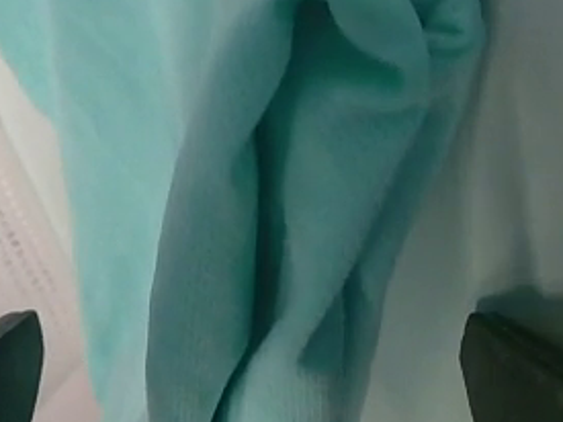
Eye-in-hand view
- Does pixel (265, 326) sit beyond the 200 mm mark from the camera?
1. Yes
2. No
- 2
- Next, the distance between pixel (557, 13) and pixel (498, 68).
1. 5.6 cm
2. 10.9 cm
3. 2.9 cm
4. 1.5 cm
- 4
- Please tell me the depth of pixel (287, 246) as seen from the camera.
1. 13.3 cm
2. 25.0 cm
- 1
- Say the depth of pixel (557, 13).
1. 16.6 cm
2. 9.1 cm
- 2
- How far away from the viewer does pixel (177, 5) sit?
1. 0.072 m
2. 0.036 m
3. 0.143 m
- 3
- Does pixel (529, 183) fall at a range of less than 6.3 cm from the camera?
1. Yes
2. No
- 2
